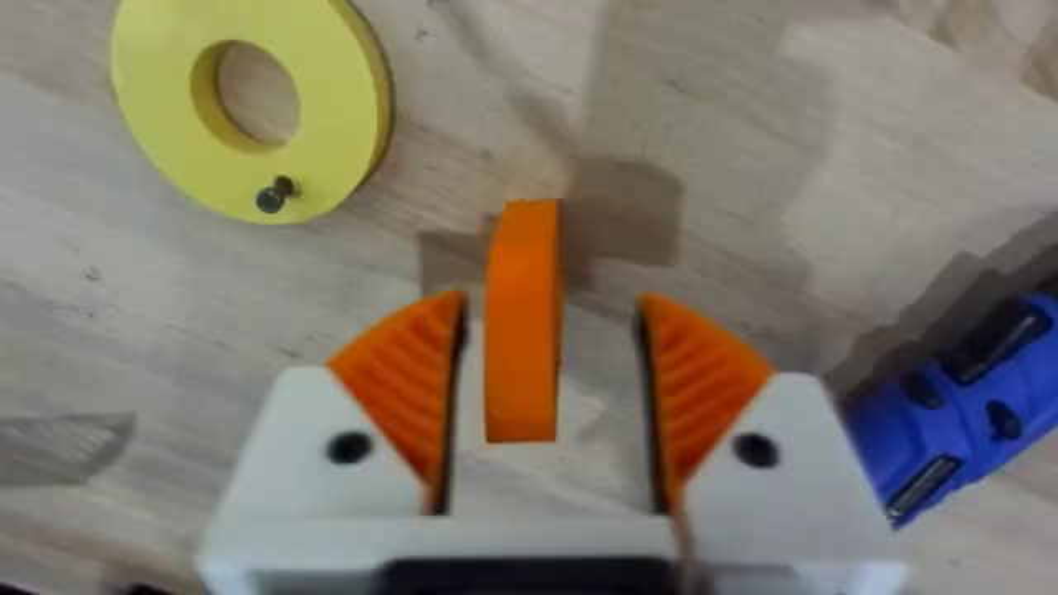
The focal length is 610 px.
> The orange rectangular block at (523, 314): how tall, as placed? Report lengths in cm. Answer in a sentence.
It's 9.1 cm tall.
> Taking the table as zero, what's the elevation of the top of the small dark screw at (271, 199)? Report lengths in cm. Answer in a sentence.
Its top is 2.9 cm up.
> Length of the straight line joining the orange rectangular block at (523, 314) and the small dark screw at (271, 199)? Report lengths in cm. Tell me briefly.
About 9.9 cm.
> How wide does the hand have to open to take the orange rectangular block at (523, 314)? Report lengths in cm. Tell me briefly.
Just about 2.1 cm.
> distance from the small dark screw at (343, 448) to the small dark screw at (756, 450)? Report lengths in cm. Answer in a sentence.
I get 6.4 cm.
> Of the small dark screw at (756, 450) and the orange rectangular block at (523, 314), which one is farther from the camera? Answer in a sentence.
The orange rectangular block sits farther back.
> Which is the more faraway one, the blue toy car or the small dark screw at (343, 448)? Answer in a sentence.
That would be the blue toy car.
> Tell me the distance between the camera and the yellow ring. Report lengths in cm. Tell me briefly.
About 19.8 cm from the camera.
